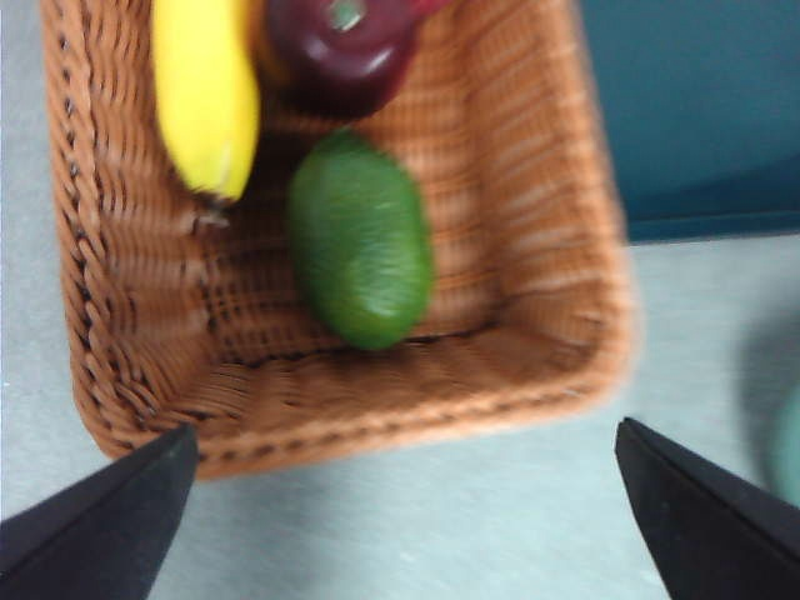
Q1. How far from the banana at (204,91) is the dark red fruit at (341,51)? Report lengths in mm. Answer in JSON.
A1. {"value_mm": 53}

Q2. The avocado — how wide is it in reality? Report lengths in mm. Answer in JSON.
A2. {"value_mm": 53}

Q3. Along whichever side is longest, how long is the avocado? Report lengths in mm. Answer in JSON.
A3. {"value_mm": 85}

Q4. Can you measure the wicker basket at (536,351) to the avocado at (361,241)? Report lengths in mm. Answer in JSON.
A4. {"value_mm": 84}

